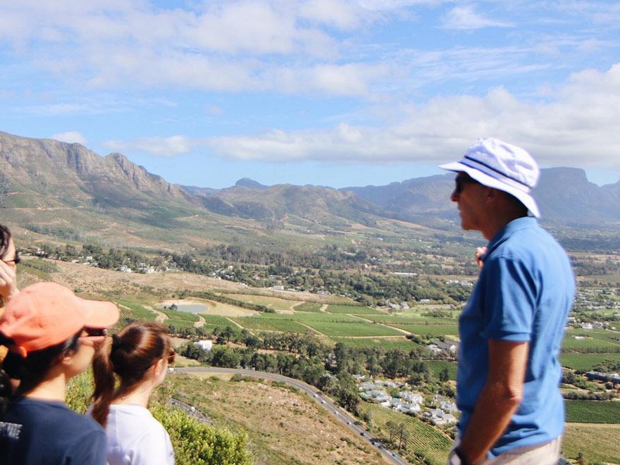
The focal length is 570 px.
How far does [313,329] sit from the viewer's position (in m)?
72.8

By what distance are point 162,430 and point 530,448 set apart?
4.62 ft

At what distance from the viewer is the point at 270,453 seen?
2494cm

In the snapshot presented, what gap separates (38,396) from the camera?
1797mm

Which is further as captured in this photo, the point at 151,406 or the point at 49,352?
the point at 151,406

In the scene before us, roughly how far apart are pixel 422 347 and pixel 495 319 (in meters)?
67.6

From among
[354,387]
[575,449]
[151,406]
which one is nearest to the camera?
[151,406]

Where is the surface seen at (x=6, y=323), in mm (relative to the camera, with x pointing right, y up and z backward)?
(-1001, -299, -1804)

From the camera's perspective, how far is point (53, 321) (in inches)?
72.4

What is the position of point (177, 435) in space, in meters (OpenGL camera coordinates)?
(-1.59, -2.43, -6.62)

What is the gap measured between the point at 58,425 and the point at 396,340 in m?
71.9

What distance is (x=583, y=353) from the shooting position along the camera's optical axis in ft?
231

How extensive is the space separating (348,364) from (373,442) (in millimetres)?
19928

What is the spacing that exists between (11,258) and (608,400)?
58866mm

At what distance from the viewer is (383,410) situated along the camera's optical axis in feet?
145

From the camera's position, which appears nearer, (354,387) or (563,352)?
(354,387)

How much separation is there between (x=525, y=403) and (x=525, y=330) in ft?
1.06

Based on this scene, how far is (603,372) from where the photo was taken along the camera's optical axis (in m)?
60.8

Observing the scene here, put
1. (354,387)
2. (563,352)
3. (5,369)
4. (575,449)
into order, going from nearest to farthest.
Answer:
1. (5,369)
2. (575,449)
3. (354,387)
4. (563,352)

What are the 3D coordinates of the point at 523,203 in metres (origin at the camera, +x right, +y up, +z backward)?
(0.78, 0.10, -2.14)

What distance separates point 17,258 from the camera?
290 centimetres

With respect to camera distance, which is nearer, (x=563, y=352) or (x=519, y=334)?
(x=519, y=334)

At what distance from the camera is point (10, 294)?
105 inches
